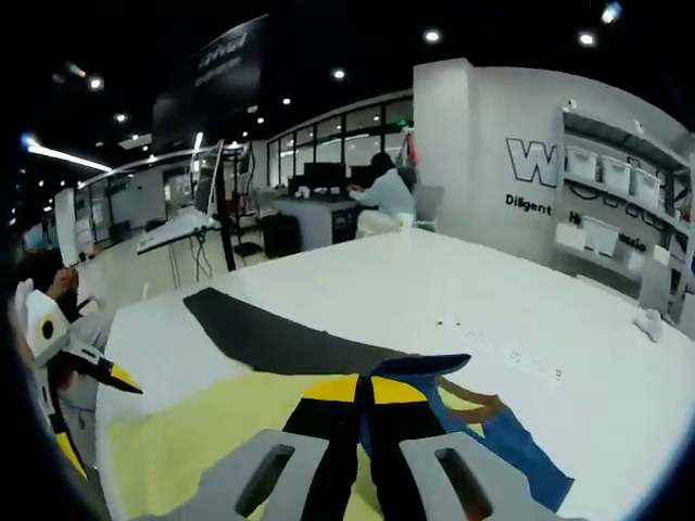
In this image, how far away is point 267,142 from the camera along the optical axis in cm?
566.6

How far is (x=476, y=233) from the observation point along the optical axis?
233.4cm

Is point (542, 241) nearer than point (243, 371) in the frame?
No

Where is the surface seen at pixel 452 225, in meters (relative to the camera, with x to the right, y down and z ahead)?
(1.014, -0.520, 2.367)

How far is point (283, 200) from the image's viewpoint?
2.600m

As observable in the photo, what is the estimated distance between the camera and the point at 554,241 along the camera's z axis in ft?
4.246

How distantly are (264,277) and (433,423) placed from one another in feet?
1.746

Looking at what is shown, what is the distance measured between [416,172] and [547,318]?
2.425 metres

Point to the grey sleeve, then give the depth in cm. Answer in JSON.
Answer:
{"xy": [272, 342], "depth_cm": 31.4}

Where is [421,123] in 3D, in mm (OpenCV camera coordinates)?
(705, -1713, 2174)

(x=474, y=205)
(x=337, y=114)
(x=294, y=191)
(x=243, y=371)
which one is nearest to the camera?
(x=243, y=371)

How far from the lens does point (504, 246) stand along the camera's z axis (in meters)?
2.127

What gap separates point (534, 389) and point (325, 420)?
0.310m

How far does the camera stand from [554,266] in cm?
172.6

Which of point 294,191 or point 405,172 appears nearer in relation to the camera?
point 405,172

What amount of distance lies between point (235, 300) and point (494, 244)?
250.7 centimetres

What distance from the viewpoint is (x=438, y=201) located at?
6.390 feet

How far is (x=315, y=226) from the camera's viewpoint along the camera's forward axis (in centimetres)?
230.3
